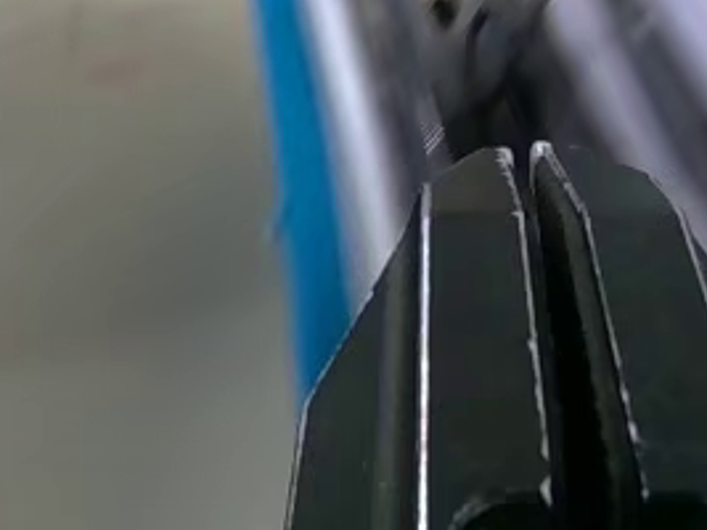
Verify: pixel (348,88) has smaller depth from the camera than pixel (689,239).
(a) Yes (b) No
b
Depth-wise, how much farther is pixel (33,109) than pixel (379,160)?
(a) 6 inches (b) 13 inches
a
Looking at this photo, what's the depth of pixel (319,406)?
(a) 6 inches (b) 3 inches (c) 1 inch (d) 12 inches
b
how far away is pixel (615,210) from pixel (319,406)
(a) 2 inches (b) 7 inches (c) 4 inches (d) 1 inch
d
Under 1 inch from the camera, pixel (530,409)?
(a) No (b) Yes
a
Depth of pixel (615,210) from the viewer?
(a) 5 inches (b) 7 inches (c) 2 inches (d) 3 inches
d
